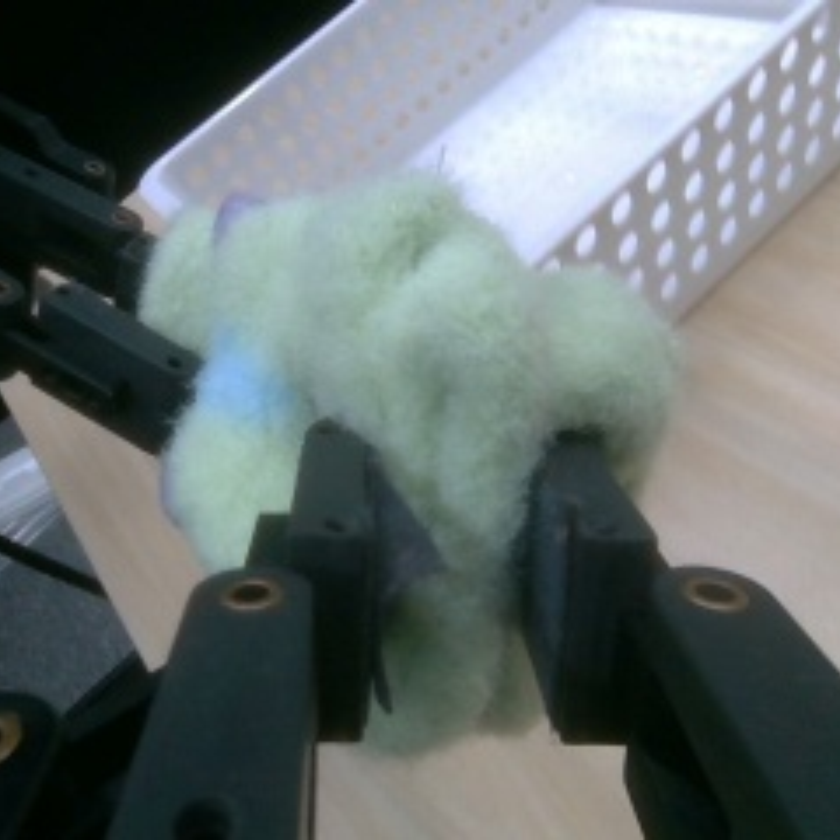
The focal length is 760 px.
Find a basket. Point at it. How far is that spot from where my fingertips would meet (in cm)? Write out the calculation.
Where the fingertips would meet: at (426, 464), depth ≈ 11.2 cm
Basket: at (631, 124), depth ≈ 34.9 cm
Forward = object depth - fingertip depth = 34.9 - 11.2 = 23.7 cm
Right of the fingertips ≈ 11.4 cm
Down from the fingertips ≈ -14.3 cm
Total distance = sqrt(forward^2 + right^2 + down^2) = sqrt(23.7^2 + 11.4^2 + (-14.3)^2) = 29.9 cm
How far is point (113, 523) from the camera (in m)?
0.34
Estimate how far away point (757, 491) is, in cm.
22.5
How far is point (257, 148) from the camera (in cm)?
36.1
